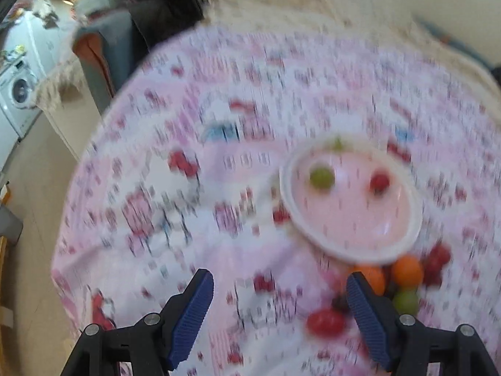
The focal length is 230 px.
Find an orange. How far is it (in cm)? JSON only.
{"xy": [406, 270], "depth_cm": 20.8}
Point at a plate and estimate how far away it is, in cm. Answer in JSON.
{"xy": [358, 225], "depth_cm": 27.0}
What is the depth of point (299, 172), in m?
0.29
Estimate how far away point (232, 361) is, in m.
0.17
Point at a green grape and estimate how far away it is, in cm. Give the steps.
Location: (321, 175)
Opposite edges: (322, 165), (322, 190)
Size in pixels = 190 − 165 = 25 px
Actual size ≈ 3.2 cm
Depth = focal length × actual size ÷ size in pixels = 230 × 3.2 ÷ 25 = 29.4 cm
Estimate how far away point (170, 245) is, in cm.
22.2
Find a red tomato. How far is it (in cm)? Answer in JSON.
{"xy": [325, 323], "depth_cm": 18.5}
